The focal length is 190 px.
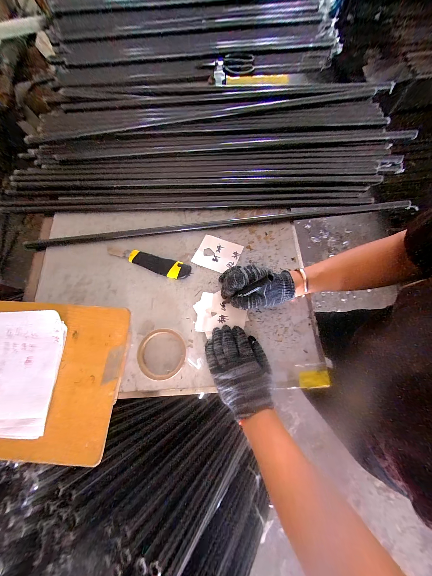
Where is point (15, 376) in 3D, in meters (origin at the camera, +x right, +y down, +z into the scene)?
(-0.267, 0.118, 0.254)

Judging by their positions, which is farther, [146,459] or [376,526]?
[376,526]

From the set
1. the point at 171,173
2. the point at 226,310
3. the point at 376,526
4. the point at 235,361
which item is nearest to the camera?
the point at 235,361

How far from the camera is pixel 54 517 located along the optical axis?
36.5cm

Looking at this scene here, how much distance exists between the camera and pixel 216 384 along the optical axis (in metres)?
0.331

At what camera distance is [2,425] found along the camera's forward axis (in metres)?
0.235

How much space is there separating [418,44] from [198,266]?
1559 mm

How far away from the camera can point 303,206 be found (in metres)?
0.454

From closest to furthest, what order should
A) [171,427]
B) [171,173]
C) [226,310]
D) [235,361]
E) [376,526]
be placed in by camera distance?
[235,361]
[226,310]
[171,173]
[171,427]
[376,526]

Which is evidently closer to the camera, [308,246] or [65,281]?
[65,281]

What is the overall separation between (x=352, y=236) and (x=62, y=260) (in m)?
1.557

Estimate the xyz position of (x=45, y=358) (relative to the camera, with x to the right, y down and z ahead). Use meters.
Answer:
(-0.233, 0.096, 0.261)

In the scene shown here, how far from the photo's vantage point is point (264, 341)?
14.65 inches

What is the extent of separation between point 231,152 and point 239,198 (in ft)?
0.401

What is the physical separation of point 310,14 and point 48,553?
1513mm

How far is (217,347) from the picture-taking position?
0.349 meters

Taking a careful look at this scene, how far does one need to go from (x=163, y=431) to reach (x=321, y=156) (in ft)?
2.892

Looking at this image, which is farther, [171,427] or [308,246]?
[308,246]

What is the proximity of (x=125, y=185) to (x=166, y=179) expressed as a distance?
0.102 metres

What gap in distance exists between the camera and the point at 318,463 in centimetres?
98.1

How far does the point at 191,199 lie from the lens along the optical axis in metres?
0.462

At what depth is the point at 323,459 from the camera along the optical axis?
3.218 feet

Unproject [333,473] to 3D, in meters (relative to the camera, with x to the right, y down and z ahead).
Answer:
(0.603, 0.956, 0.980)
